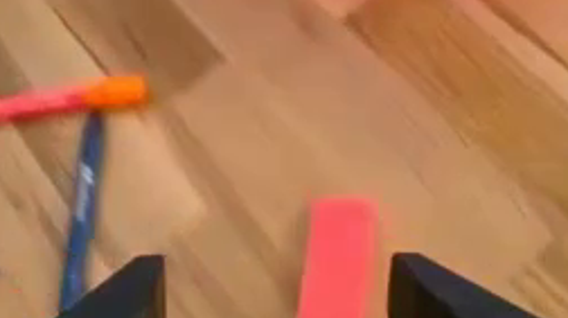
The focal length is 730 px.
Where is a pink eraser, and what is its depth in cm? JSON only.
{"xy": [345, 215], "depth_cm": 26.2}
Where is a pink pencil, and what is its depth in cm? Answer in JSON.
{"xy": [120, 91], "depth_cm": 30.5}
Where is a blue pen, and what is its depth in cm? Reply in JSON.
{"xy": [91, 154], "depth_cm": 29.8}
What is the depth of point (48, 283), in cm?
28.1
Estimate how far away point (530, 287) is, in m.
0.24
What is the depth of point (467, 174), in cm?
25.9
